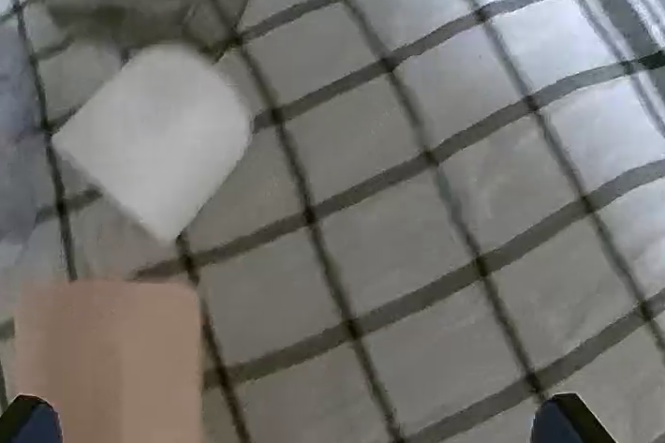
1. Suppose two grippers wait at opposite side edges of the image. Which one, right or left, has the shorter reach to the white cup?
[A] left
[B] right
A
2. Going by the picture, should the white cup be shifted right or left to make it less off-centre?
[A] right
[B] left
A
